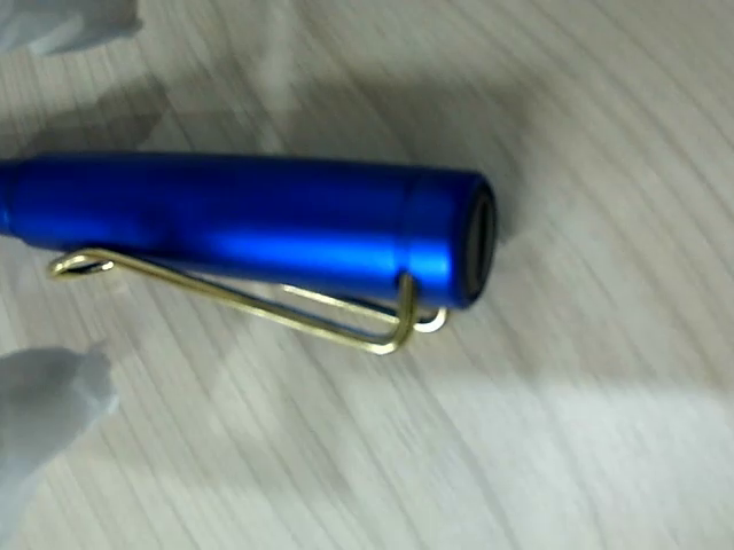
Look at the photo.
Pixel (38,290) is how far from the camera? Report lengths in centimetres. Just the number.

8.9

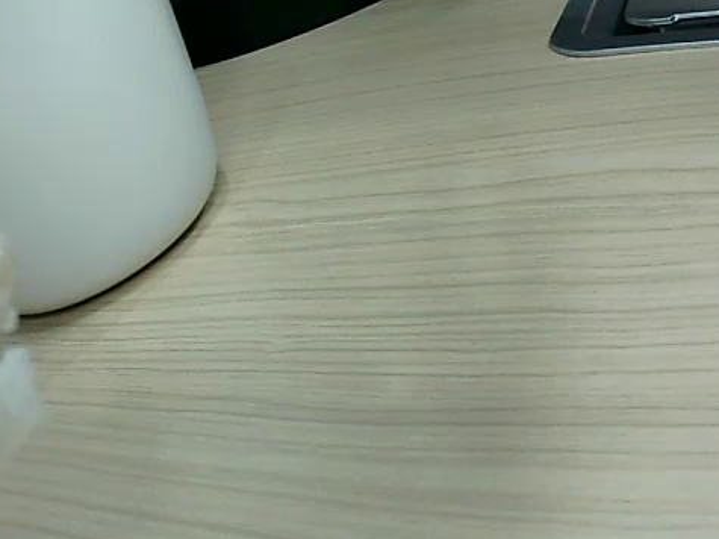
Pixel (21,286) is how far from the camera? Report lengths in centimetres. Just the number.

19.4

